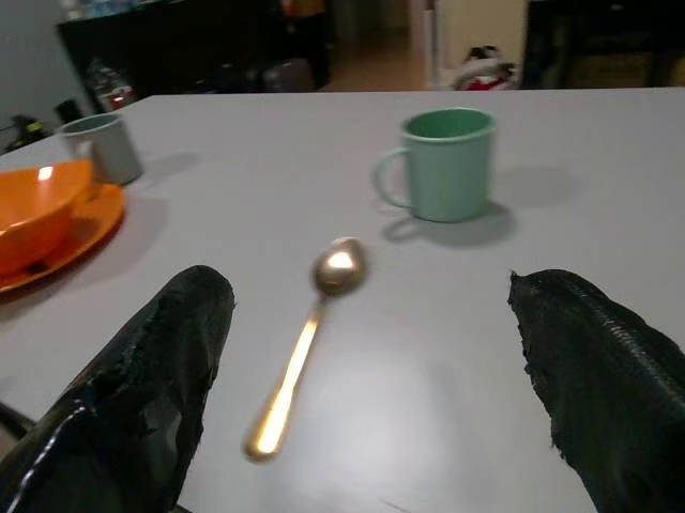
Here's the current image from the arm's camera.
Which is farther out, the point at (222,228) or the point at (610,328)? The point at (222,228)
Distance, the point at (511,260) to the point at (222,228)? About 0.275 m
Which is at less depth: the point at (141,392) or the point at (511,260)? The point at (141,392)
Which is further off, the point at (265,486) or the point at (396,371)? The point at (396,371)
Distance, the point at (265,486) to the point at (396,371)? About 0.097 m
